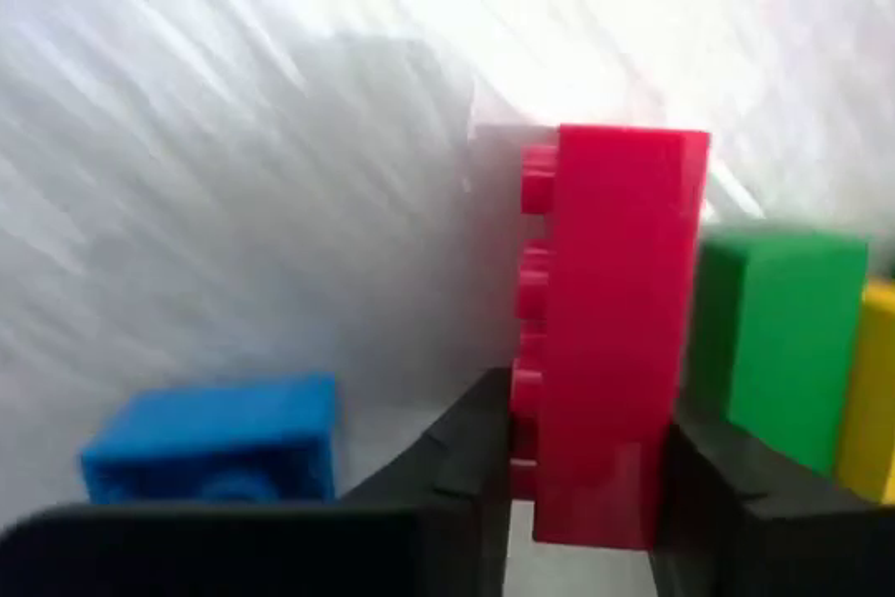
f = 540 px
Question: For an arm entering from the right edge of the camera's view, which of the blue block @ [214, 435] or the red brick @ [612, 299] is first in line?
(A) the red brick (B) the blue block
Answer: A

Question: In this photo, which edge of the red brick @ [612, 299] faces toward the blue block @ [214, 435]: left or right?
(A) right (B) left
Answer: B

